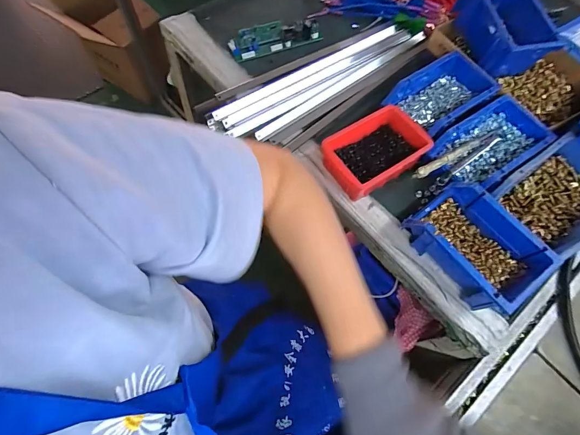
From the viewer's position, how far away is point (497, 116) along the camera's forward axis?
535 mm

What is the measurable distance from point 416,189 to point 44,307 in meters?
0.494

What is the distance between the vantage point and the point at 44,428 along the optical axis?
0.141 metres

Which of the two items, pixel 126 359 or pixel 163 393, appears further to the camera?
pixel 163 393

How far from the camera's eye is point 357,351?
0.901 feet

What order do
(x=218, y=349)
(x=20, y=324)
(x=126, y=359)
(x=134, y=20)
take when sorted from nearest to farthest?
(x=20, y=324) → (x=126, y=359) → (x=218, y=349) → (x=134, y=20)

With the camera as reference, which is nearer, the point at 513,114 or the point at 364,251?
the point at 513,114

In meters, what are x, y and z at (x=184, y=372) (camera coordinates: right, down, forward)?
(-0.070, 0.102, 0.223)

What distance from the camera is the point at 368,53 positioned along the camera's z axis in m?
0.616

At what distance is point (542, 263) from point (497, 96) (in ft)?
0.885

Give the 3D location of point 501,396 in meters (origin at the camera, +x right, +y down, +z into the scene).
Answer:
(0.274, 0.230, 0.431)

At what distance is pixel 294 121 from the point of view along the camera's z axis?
0.550m

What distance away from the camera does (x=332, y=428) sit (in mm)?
546

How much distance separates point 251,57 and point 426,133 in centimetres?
34.8

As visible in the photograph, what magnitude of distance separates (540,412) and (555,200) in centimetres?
29.6

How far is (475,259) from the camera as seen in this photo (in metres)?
0.457

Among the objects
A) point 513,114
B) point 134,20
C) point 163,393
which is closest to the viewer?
point 163,393

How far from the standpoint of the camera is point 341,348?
27.7cm

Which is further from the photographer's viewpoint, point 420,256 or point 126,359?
point 420,256

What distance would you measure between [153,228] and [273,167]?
164mm

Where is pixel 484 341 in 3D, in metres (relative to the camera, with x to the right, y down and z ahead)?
(0.252, 0.160, 0.432)

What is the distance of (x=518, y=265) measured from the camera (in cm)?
44.3

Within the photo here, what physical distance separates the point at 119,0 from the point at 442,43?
1.219m
